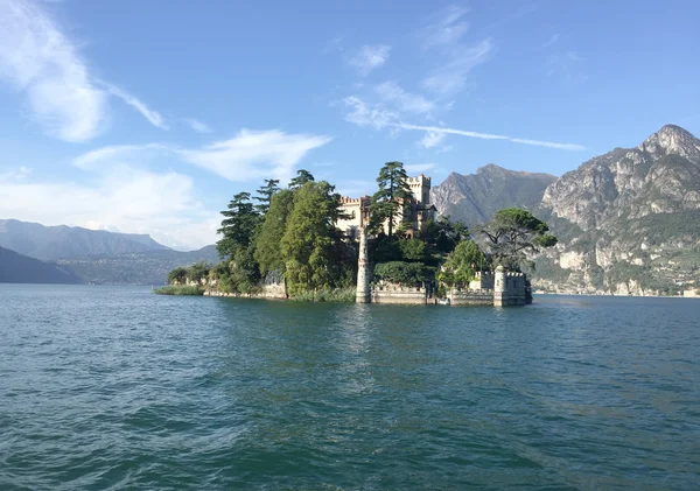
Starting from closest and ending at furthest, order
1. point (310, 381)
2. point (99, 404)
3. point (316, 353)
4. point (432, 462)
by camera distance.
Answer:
point (432, 462), point (99, 404), point (310, 381), point (316, 353)

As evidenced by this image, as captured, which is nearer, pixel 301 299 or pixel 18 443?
pixel 18 443

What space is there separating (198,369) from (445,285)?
55.0 m

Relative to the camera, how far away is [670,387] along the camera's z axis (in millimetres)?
19531

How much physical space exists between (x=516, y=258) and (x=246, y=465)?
7266cm

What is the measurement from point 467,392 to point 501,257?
64.3m

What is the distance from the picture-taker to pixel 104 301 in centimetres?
7969

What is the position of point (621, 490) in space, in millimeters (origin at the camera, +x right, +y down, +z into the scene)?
(5255, 4747, 9969)

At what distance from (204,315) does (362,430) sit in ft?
127

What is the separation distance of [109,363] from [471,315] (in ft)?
123

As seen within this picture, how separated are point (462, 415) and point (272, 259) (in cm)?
6593

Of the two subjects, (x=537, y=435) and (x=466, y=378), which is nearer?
(x=537, y=435)

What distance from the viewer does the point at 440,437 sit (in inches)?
512

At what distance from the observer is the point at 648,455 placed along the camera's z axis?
12023mm

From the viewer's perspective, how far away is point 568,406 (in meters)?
16.4

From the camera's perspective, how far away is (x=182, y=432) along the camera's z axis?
13234 mm

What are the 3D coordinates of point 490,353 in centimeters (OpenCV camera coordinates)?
(730, 563, 2670)

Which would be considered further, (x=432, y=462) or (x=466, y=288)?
(x=466, y=288)

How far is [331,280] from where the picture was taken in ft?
252

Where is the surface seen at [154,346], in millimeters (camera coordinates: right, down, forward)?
(-10724, 5570, 28234)

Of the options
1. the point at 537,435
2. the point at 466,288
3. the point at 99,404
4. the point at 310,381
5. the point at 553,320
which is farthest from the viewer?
the point at 466,288

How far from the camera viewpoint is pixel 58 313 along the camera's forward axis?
53625mm

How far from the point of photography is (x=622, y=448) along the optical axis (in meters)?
12.5
